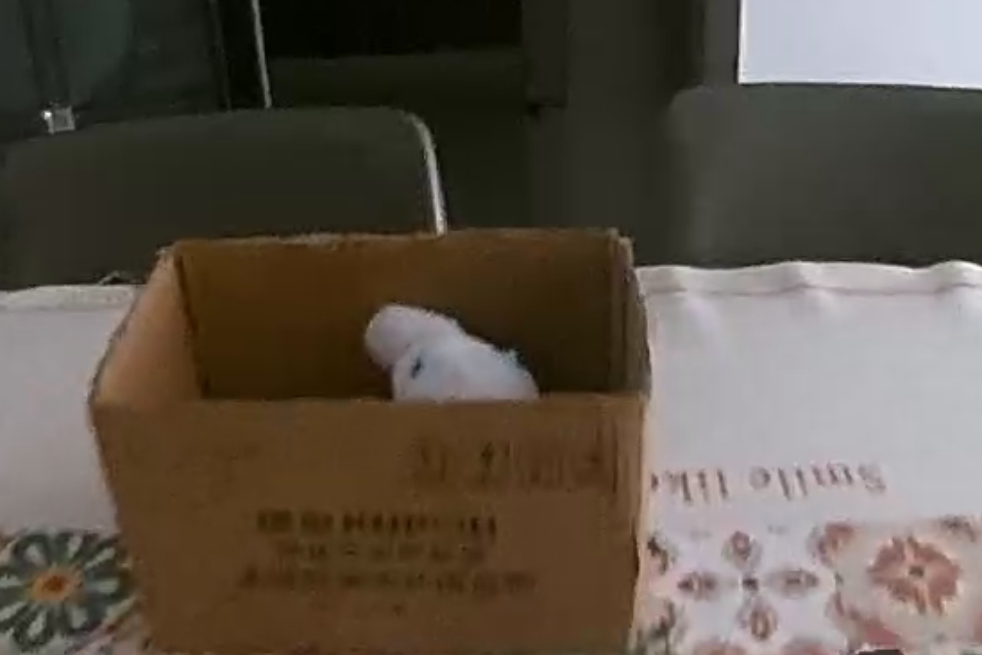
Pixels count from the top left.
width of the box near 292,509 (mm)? 226 millimeters or so.
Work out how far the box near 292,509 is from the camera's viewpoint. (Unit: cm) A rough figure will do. 46 centimeters, roughly.
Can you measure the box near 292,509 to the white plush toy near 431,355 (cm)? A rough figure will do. Around 11 centimeters, point to point.
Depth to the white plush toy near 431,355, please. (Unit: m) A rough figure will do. It's about 0.52 meters away.
